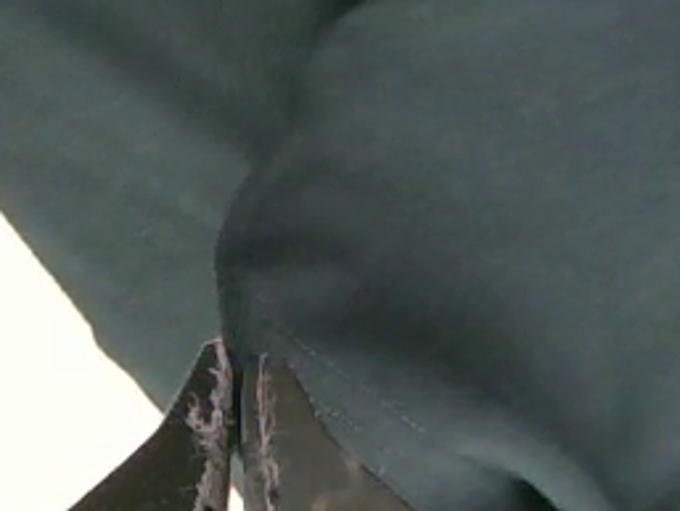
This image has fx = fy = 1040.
**Question:** quick check: the surface at column 586, row 210 or the surface at column 175, row 472 closer to cam?
**Answer:** the surface at column 175, row 472

**Question:** If you stretched a string from the surface at column 586, row 210 straight to the surface at column 136, row 54, how long would it be?
**Answer:** ~9.9 cm

**Question:** Where along the depth axis is the surface at column 379, row 263, counting from the camera?
**Answer:** ~22.0 cm

**Question:** closest to cam between the surface at column 551, row 371 and the surface at column 432, row 141?
**Answer:** the surface at column 432, row 141

**Question:** Report the depth value at the surface at column 136, row 54.
**Answer:** ~19.3 cm

